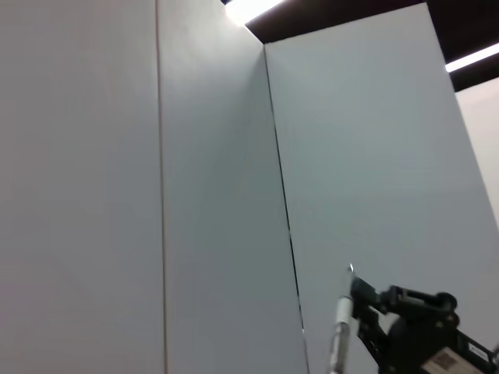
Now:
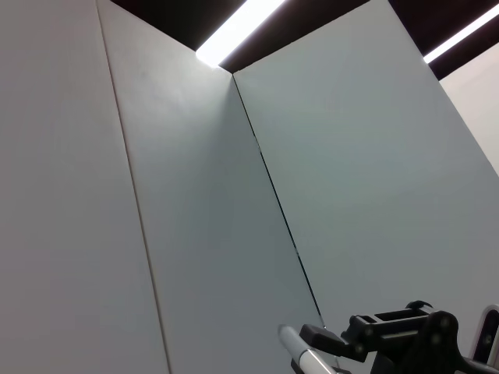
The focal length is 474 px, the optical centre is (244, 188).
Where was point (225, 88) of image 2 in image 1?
[255, 58]
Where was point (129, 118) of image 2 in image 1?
[166, 69]
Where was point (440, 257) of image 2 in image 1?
[419, 263]
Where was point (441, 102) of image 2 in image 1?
[456, 121]
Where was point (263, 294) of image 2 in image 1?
[252, 261]
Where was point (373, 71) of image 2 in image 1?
[399, 76]
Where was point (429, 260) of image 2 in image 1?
[407, 264]
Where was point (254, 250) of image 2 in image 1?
[251, 219]
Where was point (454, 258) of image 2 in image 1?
[431, 267]
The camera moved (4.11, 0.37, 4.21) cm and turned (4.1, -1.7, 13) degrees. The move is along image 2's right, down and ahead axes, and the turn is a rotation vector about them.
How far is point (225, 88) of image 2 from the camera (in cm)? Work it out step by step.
Same point in image 1: (255, 58)
Lens distortion: small
Corrected for the turn = (255, 58) rotated by (-4.1, 1.7, -13) degrees = (243, 93)
Parallax in x = 243 - 225 = 18 px
Pixels from centre = 243 - 244 = -1 px
Depth = (focal length * move right - pixels from centre * move ahead) / parallax = (474 * 4.11 - (-1) * 4.21) / 18 = (1948.14 - (-4.21)) / 18 = 1952.35 / 18 = 108.5 cm
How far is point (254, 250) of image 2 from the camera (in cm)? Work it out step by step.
Same point in image 1: (251, 219)
Lens distortion: small
Corrected for the turn = (251, 219) rotated by (-4.1, 1.7, -13) degrees = (276, 249)
Parallax in x = 276 - 254 = 22 px
Pixels from centre = 276 - 244 = 32 px
Depth = (focal length * move right - pixels from centre * move ahead) / parallax = (474 * 4.11 - 32 * 4.21) / 22 = (1948.14 - 134.72) / 22 = 1813.42 / 22 = 82.4 cm
